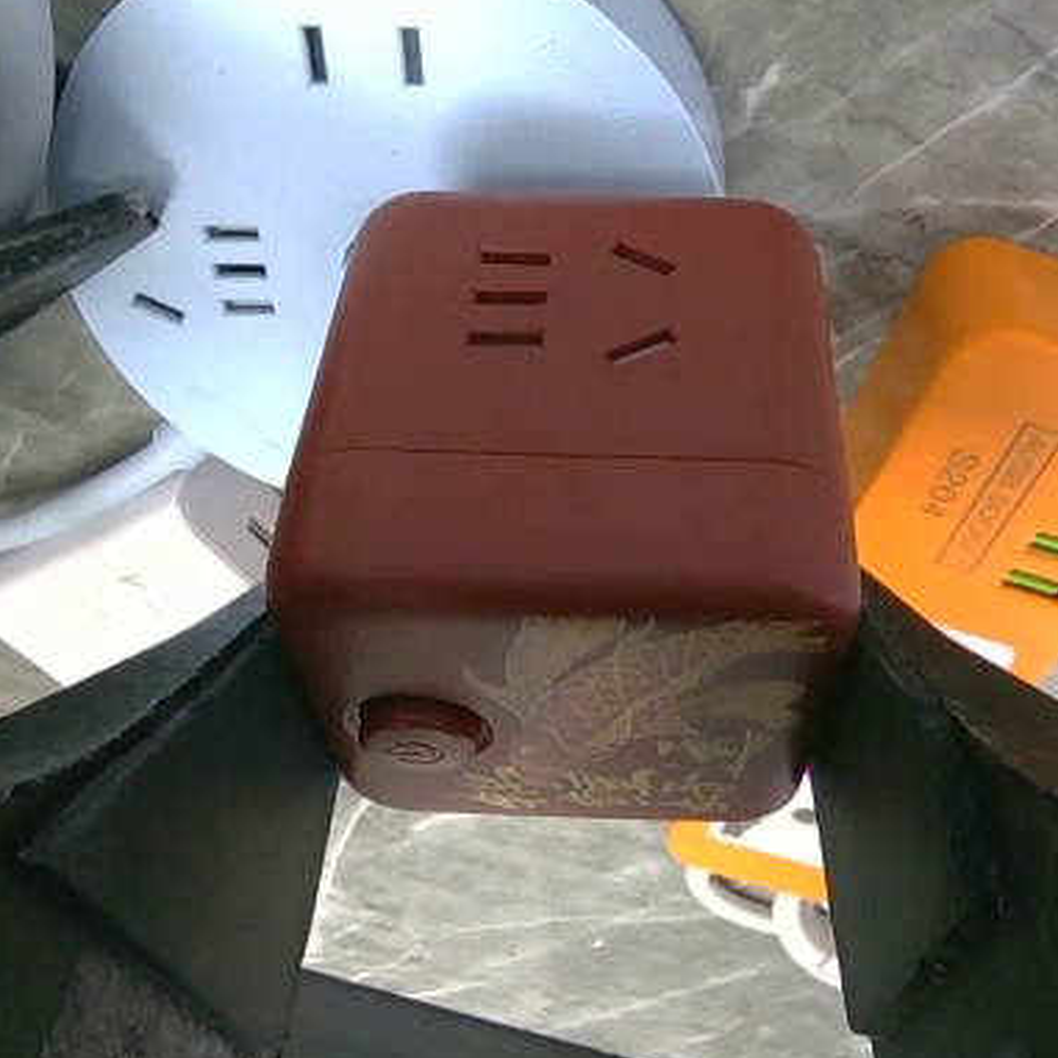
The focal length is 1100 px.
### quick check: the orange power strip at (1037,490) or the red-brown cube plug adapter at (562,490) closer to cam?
The red-brown cube plug adapter

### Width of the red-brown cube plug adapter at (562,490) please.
5.4 centimeters

